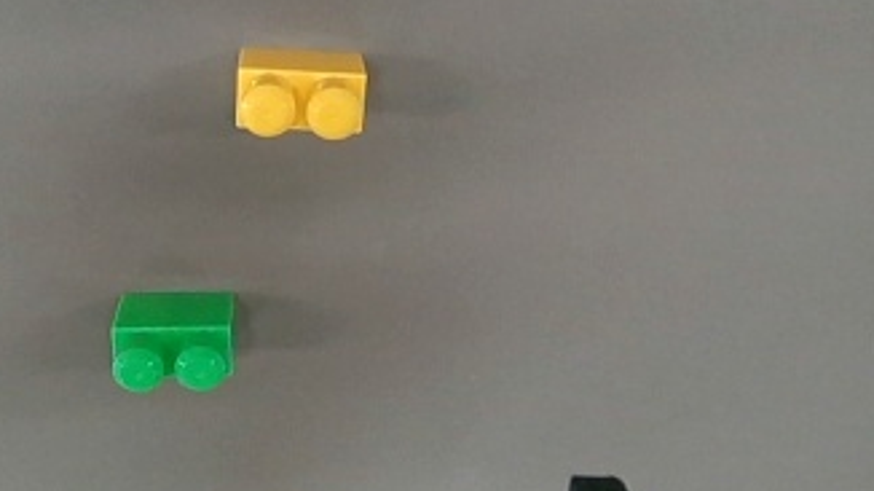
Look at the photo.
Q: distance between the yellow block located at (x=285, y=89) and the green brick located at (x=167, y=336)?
Roughly 15.4 centimeters.
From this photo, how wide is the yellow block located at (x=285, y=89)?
4.0 centimeters wide.
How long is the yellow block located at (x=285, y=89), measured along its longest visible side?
6.2 centimeters, roughly.
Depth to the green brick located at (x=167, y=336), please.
About 54.6 centimeters from the camera.
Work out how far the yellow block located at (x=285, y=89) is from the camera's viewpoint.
The depth is 49.0 centimeters.
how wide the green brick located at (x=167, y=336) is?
Looks like 4.5 centimeters.
